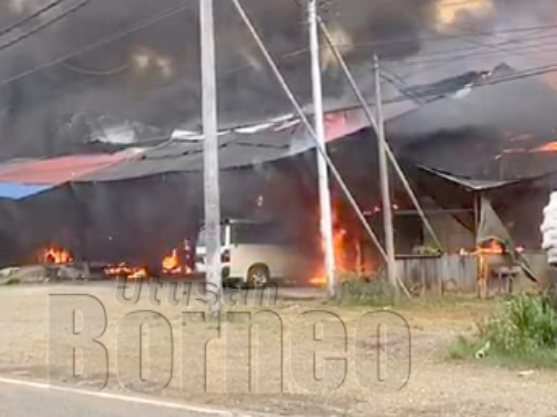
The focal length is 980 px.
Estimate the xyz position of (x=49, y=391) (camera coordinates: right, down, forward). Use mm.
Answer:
(-2194, 1759, 9201)

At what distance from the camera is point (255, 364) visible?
10803 millimetres

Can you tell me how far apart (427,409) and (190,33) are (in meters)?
28.4

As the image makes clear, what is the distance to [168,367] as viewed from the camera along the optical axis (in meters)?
10.8

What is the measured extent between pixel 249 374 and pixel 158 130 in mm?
28061

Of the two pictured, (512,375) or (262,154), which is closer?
(512,375)

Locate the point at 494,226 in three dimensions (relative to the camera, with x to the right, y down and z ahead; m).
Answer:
(4.44, 0.37, 20.41)

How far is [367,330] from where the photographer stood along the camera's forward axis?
44.9ft

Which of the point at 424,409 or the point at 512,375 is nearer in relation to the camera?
the point at 424,409

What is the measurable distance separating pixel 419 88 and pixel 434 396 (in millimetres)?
17198

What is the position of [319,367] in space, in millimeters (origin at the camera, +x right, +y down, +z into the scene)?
(434, 1705, 10455)

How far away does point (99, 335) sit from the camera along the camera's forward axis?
14175 millimetres

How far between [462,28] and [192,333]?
19812 mm

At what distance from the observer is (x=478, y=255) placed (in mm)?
19184

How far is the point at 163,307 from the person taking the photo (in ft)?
59.3

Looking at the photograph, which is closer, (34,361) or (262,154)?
(34,361)

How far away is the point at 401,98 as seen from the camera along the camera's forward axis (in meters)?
24.3

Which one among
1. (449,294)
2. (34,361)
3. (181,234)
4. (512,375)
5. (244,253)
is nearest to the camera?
(512,375)

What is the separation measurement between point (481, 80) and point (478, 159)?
2.22 meters

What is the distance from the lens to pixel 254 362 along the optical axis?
35.8ft

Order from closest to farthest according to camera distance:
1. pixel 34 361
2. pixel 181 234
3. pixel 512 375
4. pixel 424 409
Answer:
pixel 424 409 < pixel 512 375 < pixel 34 361 < pixel 181 234

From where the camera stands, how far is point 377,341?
12.4 meters

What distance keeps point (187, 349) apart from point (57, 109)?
28.7 meters
